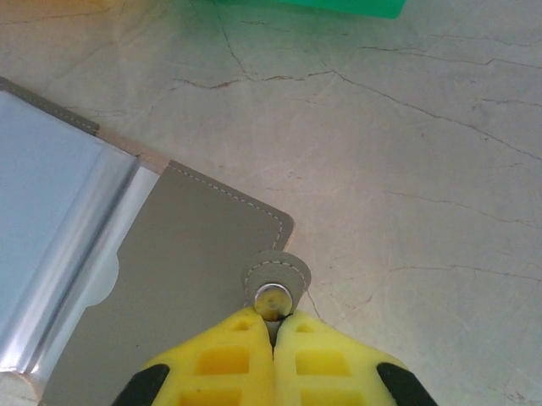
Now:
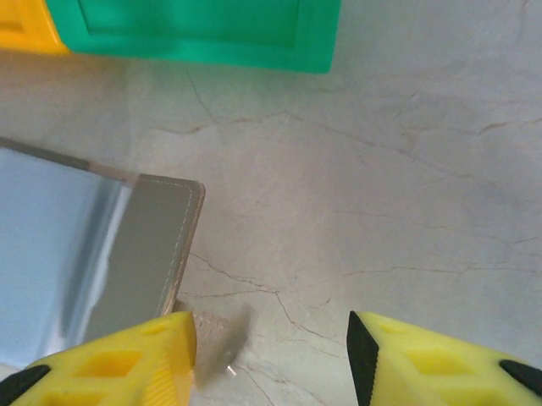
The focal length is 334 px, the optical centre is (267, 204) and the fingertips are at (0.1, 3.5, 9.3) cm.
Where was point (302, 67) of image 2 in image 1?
[368, 5]
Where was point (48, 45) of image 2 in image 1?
out of view
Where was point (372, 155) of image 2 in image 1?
[435, 128]
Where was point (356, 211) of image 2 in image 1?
[411, 194]
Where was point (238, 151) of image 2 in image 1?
[272, 113]
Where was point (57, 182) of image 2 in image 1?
[58, 141]
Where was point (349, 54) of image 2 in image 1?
[414, 10]
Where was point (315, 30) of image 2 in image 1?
out of view
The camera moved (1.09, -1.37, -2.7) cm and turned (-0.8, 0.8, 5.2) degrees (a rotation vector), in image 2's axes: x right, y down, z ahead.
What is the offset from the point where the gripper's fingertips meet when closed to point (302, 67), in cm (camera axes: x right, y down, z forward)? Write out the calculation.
In image 1: (368, 5)
Lens distortion: small
Corrected for the turn = (368, 5) rotated by (0.8, -0.8, -5.2) degrees = (345, -9)
Disparity in y = -9 - 67 = -76 px
Pixels from centre = -9 - 204 = -213 px
Depth = (focal length * move down - pixels from centre * move ahead) / disparity = (334 * (-1.37) - (-213) * (-2.7)) / (-76) = (-457.58 - 575.1) / (-76) = -1032.68 / (-76) = 13.6 cm
Right of the camera = (x - centre x) * depth / focal length = (302 - 267) * 13.6 / 334 = 1.4 cm
Down from the camera = (y - centre y) * depth / focal length = (67 - 204) * 13.6 / 334 = -5.6 cm
From the fingertips = (right, down, depth) - fingertips = (1.4, -5.6, 13.6) - (0.1, 3.5, 9.3) = (1.3, -9.1, 4.3) cm
Between the fingers? no
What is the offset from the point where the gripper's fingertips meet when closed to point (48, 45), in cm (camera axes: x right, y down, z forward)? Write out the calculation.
In image 1: out of view, so can't triangulate
Estimated depth ~ 15.0 cm
Right of the camera = (x - centre x) * depth / focal length = (48 - 267) * 15.0 / 334 = -9.8 cm
Down from the camera = (y - centre y) * depth / focal length = (45 - 204) * 15.0 / 334 = -7.1 cm
From the fingertips = (right, down, depth) - fingertips = (-9.8, -7.1, 15.0) - (0.1, 3.5, 9.3) = (-9.9, -10.6, 5.7) cm
Between the fingers? no
